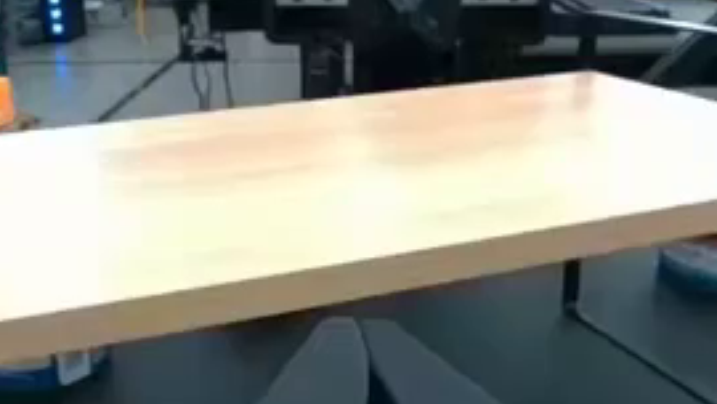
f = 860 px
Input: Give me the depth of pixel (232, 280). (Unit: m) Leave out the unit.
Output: 0.231
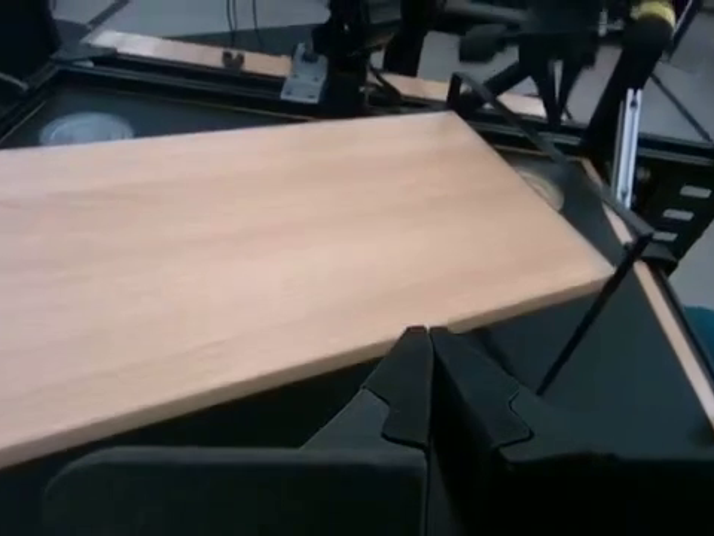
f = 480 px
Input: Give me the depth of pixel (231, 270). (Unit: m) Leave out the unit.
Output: 0.239
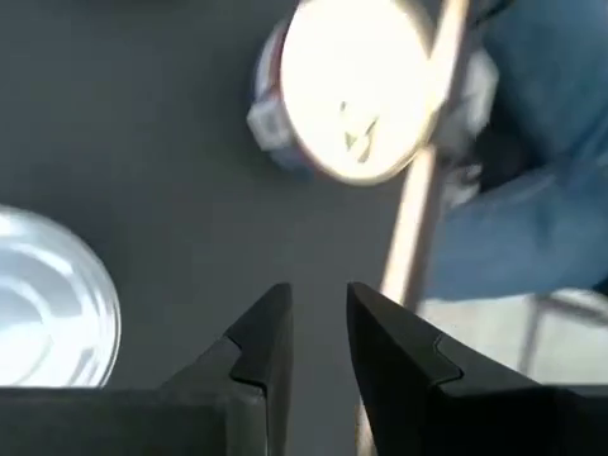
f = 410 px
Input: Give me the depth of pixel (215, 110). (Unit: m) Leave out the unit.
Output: 0.191
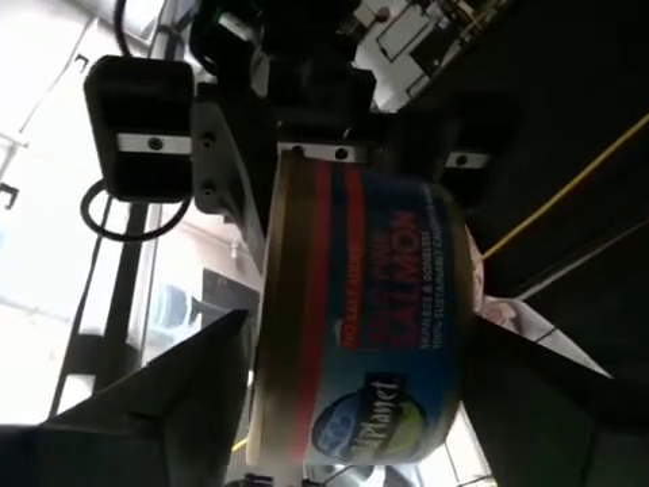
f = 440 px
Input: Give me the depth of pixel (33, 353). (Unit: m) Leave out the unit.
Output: 1.616
